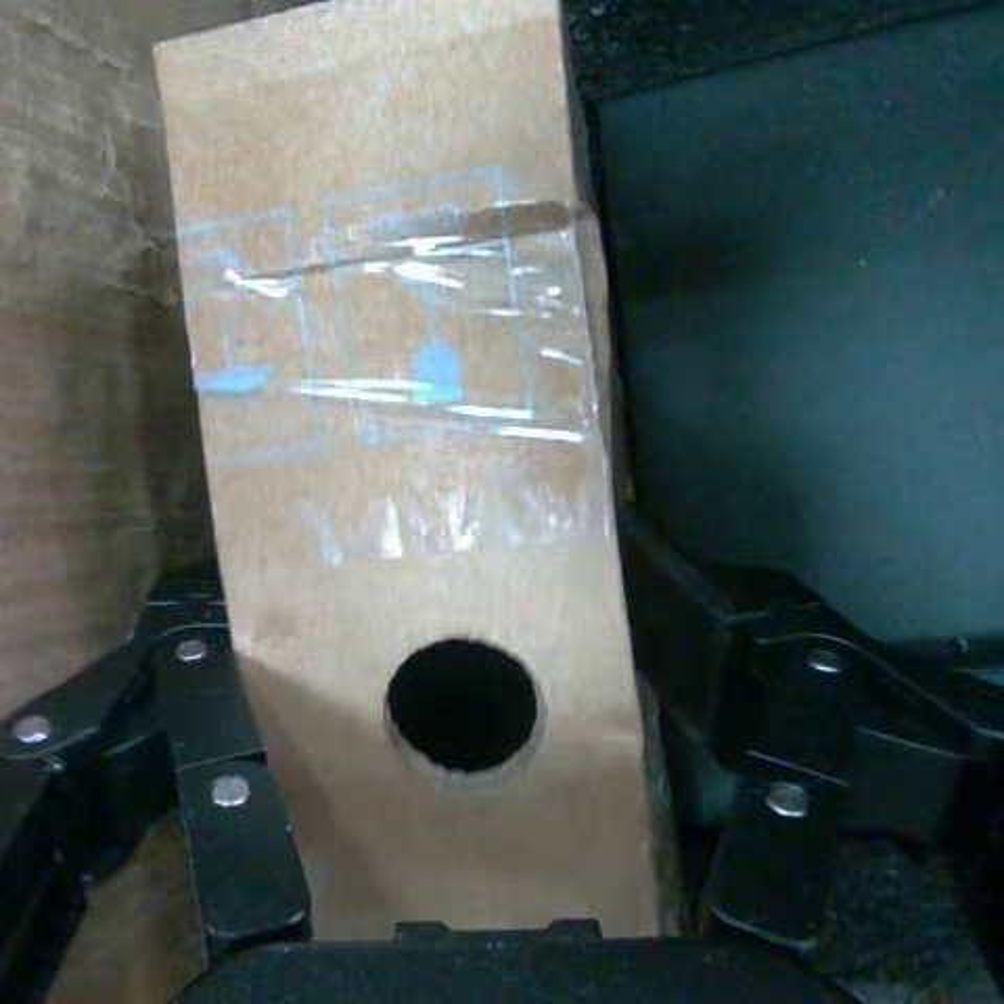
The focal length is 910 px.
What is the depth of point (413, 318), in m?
0.123
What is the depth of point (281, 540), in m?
0.128
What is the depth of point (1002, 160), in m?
0.203
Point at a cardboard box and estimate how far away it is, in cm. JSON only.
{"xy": [411, 523], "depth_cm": 12.4}
